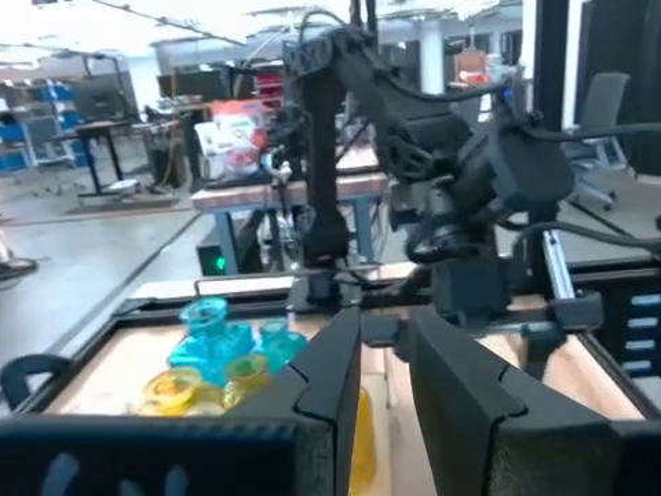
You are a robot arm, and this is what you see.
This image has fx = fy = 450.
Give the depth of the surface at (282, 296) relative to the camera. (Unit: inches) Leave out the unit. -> 32.6
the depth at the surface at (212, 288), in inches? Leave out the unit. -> 34.9
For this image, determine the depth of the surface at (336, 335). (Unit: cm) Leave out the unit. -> 8.7
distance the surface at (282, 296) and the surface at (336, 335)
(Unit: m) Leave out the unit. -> 0.749
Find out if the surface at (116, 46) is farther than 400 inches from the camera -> no
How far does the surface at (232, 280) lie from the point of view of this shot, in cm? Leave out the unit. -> 91.9
